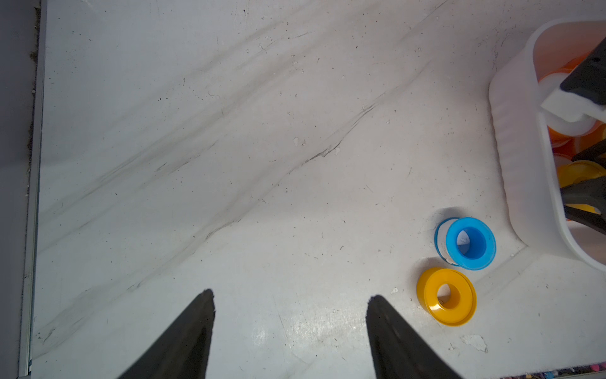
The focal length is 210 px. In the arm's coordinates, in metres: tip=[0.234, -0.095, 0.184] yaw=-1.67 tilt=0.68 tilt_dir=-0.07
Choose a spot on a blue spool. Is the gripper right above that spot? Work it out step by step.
Blue spool: pixel (474, 259)
Where the gripper would land: (301, 261)
Gap right in the image ~ 0.190 m
Gap up in the image ~ 0.003 m
Image right, in the arm's axes = (cos(yaw), sin(yaw)) = (cos(-1.67), sin(-1.67)) = (-0.099, -0.995)
Image up, in the arm's axes = (-sin(yaw), cos(yaw)) = (0.995, -0.099)
Move = gap right * image right + gap up * image up = 0.190 * (-0.099, -0.995) + 0.003 * (0.995, -0.099) = (-0.016, -0.189) m
Target = tip + move = (0.234, -0.095) + (-0.016, -0.189) = (0.218, -0.284) m
Distance to move = sqrt((-0.016)**2 + (-0.189)**2) = 0.190 m
Lined up (within 0.02 m)? 0.190 >= 0.02, so no
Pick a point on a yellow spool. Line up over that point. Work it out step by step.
Yellow spool: pixel (453, 313)
Where the gripper would land: (301, 261)
Gap right in the image ~ 0.164 m
Gap up in the image ~ -0.050 m
Image right, in the arm's axes = (cos(yaw), sin(yaw)) = (cos(-1.67), sin(-1.67)) = (-0.099, -0.995)
Image up, in the arm's axes = (-sin(yaw), cos(yaw)) = (0.995, -0.099)
Move = gap right * image right + gap up * image up = 0.164 * (-0.099, -0.995) + (-0.050) * (0.995, -0.099) = (-0.066, -0.158) m
Target = tip + move = (0.234, -0.095) + (-0.066, -0.158) = (0.168, -0.253) m
Distance to move = sqrt((-0.066)**2 + (-0.158)**2) = 0.171 m
Lined up to begin with (within 0.02 m)? 0.171 >= 0.02, so no
